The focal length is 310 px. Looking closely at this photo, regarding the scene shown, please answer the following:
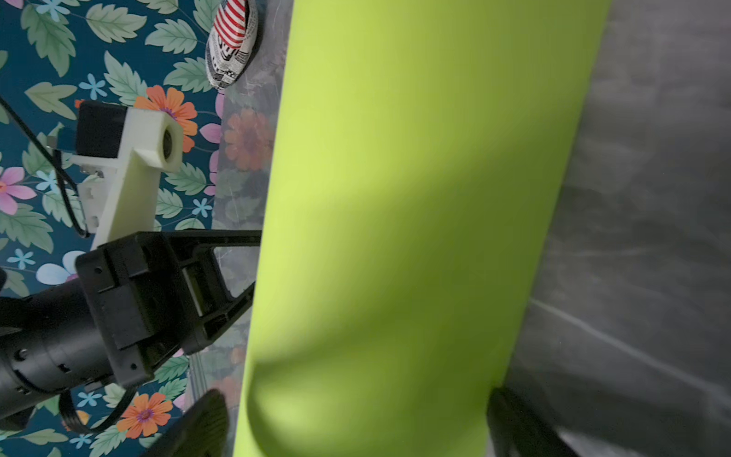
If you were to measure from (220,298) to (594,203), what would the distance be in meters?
0.178

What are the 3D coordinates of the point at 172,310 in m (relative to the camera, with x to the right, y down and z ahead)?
(-0.099, 0.039, 0.154)

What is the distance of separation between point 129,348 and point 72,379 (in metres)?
0.053

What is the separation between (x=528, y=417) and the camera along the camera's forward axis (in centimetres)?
7.7

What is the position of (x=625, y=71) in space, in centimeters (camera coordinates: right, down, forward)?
(6.3, -3.6, 7.9)

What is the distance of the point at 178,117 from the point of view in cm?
50.1

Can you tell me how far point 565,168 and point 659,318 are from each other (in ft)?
0.124

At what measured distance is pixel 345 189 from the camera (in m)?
0.069

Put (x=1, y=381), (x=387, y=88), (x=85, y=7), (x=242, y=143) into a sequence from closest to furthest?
(x=387, y=88)
(x=1, y=381)
(x=242, y=143)
(x=85, y=7)

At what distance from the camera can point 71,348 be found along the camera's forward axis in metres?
0.143

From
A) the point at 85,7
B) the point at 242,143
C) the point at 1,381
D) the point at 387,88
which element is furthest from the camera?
the point at 85,7

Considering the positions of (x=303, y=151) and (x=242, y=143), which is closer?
(x=303, y=151)

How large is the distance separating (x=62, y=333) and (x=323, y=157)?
6.64 inches

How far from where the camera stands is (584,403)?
0.269 ft

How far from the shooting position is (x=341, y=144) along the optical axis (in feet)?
0.222

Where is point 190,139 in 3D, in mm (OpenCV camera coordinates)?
(-302, -143, 518)

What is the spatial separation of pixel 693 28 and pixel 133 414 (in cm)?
81.0

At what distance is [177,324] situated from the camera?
0.158m

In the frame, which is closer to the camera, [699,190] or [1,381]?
[699,190]

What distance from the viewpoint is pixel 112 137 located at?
0.157 meters

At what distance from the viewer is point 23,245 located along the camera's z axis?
43.1 centimetres

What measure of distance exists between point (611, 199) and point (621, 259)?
0.55 inches

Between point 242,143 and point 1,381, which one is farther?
point 242,143
